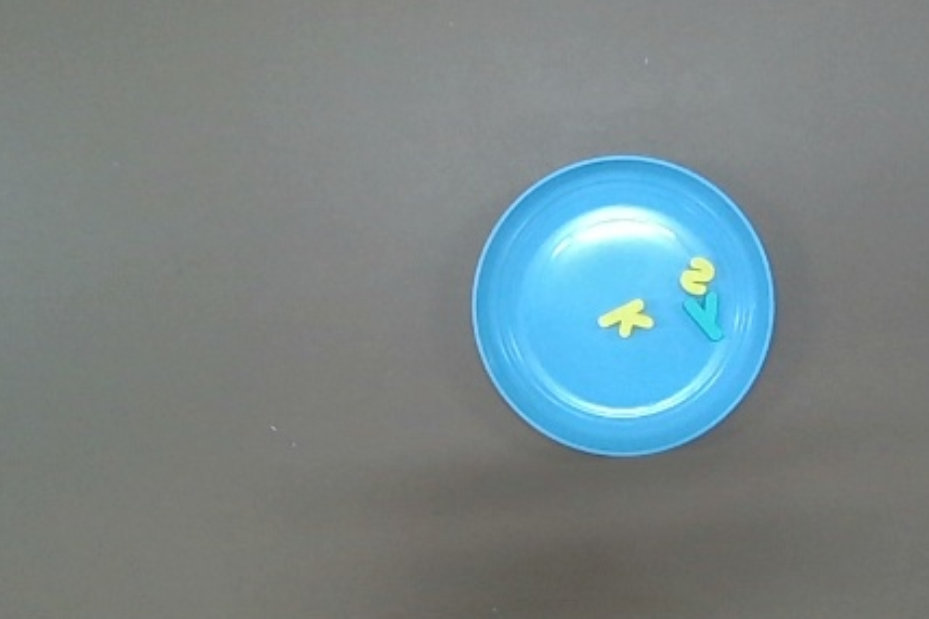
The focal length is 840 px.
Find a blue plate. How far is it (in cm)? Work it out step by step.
Location: (624, 291)
Opposite edges: (473, 306), (772, 306)
Size in the image = 772 − 473 = 299 px
Real size ≈ 19.6 cm
Distance = focal length × real size ÷ size in the image = 840 × 19.6 ÷ 299 = 55.1 cm
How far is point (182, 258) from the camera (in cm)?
57.5
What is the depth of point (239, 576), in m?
0.59
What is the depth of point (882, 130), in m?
0.56
